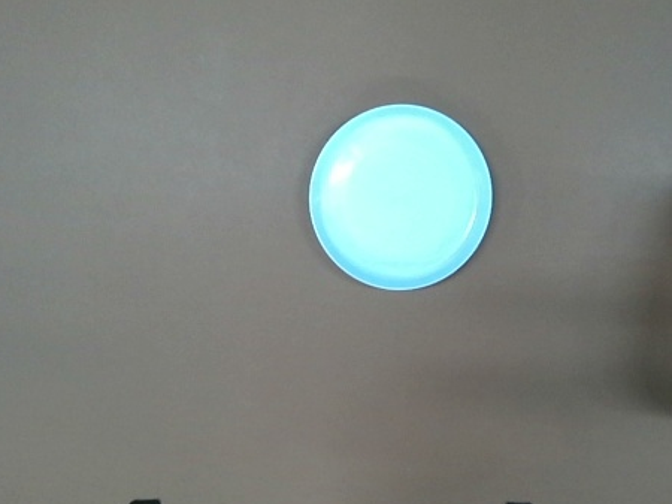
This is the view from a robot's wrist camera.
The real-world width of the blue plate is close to 18.6 cm.
